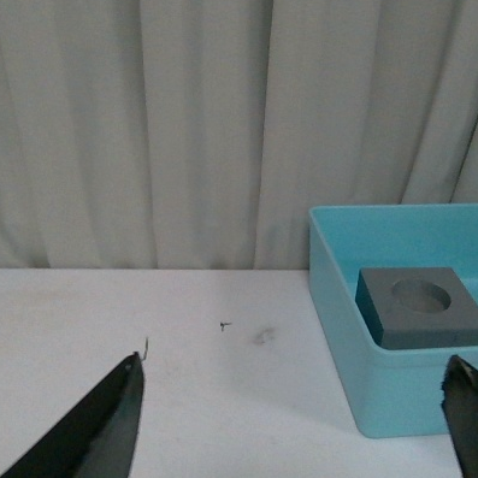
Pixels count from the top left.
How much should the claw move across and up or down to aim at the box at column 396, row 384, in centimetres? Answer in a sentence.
To aim the arm at the box at column 396, row 384, jog it 10.6 cm right and 18.4 cm down.
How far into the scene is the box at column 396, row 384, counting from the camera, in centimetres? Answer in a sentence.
The box at column 396, row 384 has a depth from the camera of 34.9 cm.
